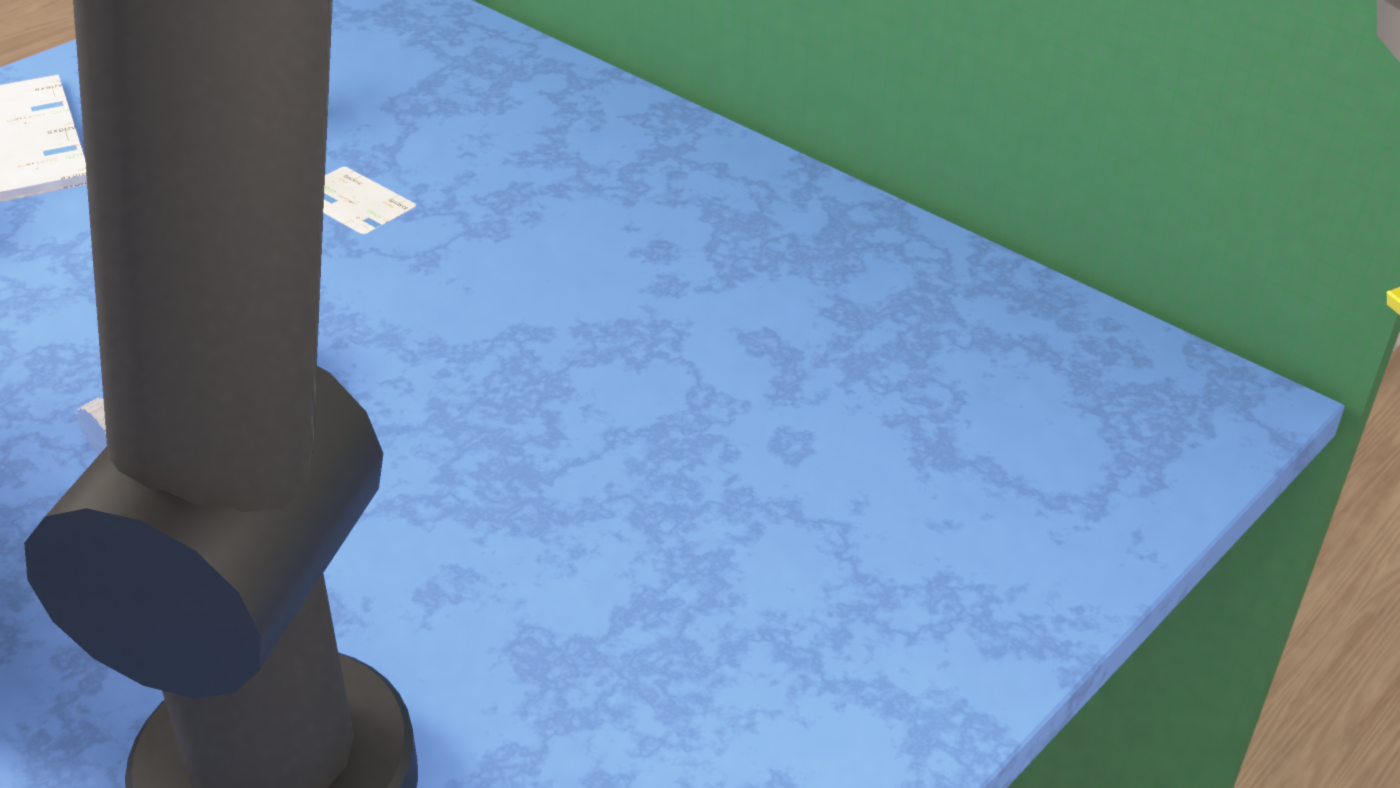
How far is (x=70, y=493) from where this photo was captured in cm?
64.7

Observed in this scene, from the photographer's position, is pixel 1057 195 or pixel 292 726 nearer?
pixel 292 726

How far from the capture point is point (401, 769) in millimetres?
796

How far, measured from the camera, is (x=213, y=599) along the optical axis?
641mm

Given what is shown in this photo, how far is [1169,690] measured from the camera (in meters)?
1.33

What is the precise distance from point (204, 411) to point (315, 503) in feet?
0.29

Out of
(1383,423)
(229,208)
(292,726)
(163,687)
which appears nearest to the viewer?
(229,208)

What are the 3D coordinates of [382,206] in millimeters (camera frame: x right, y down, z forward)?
(-244, -144, 1246)

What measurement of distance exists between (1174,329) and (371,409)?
0.56m

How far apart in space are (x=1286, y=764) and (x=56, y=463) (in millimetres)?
1411

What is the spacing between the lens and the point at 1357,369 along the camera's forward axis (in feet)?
3.51

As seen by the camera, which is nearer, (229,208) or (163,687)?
(229,208)

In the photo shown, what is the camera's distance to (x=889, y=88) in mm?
1234

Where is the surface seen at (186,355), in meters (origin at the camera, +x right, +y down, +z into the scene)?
(-0.186, -0.014, 0.586)

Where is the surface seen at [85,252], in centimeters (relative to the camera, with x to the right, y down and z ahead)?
(-45.3, -10.4, 119.3)

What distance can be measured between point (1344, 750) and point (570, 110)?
3.877 ft

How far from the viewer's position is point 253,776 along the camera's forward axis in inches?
29.65

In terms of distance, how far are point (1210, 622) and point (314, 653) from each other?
786 millimetres

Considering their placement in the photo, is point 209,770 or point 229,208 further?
point 209,770

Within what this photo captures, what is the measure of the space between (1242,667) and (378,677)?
2.405 feet

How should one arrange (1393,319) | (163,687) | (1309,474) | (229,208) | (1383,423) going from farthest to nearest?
(1383,423) → (1309,474) → (1393,319) → (163,687) → (229,208)

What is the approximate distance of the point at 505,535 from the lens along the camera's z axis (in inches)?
38.21

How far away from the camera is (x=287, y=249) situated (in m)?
0.57
